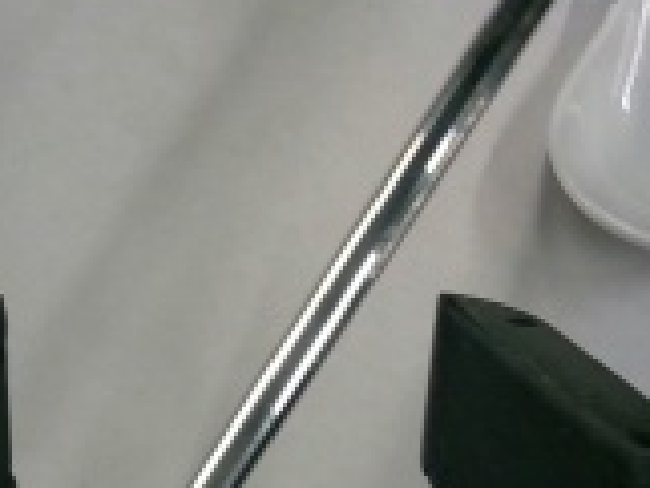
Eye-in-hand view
> What's the depth to the point at (397, 429) in mm? Tell me briefly.
The point at (397, 429) has a depth from the camera of 177mm.
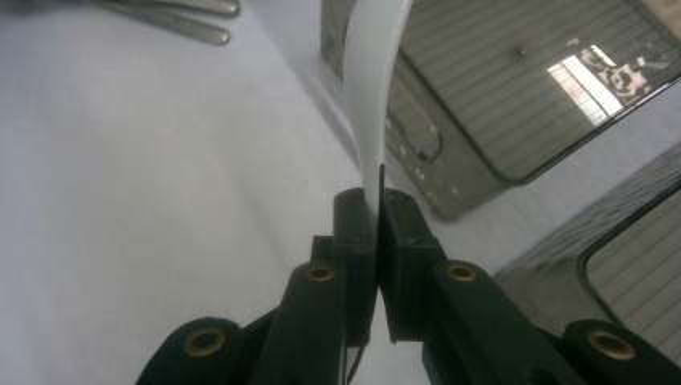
> What's the depth to the white spoon located at (370, 97) in mm? Tell me briefly.
The white spoon located at (370, 97) has a depth from the camera of 88mm.
